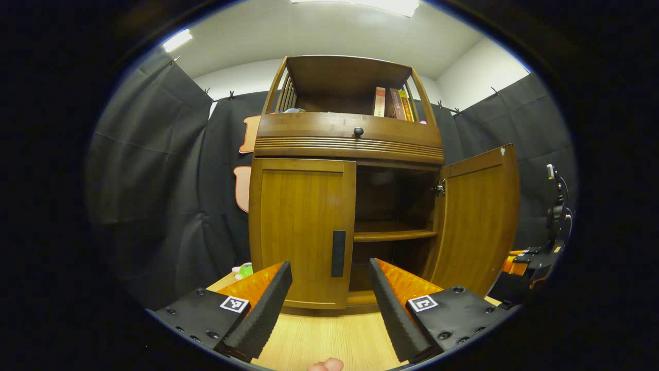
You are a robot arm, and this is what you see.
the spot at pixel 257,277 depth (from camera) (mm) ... 109
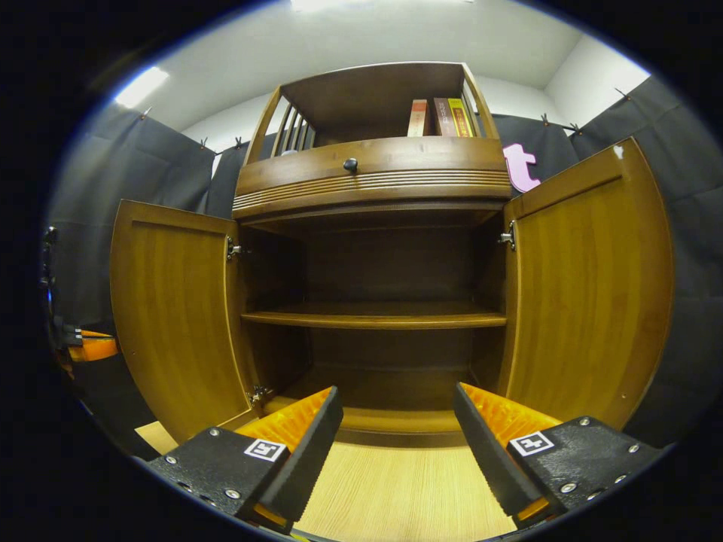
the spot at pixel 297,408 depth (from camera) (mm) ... 115
